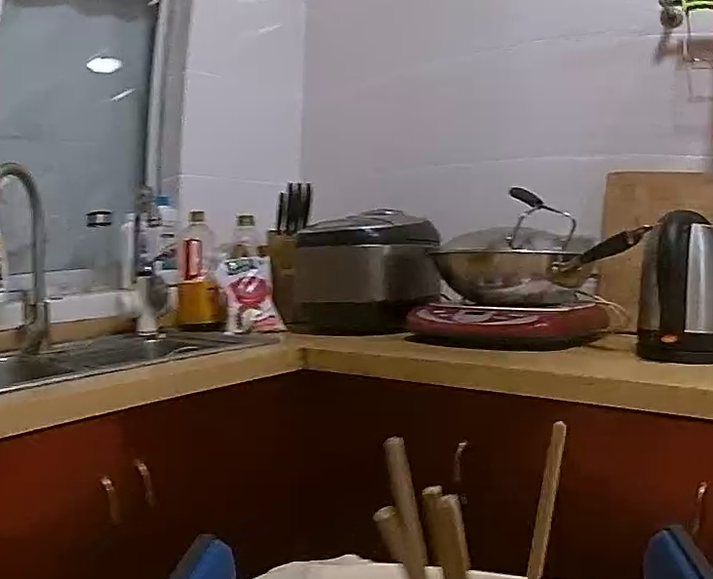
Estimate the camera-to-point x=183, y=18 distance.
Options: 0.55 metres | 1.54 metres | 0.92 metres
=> 1.54 metres
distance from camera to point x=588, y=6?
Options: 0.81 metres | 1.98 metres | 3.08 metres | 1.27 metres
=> 1.27 metres
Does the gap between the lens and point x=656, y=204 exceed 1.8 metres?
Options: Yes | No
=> No
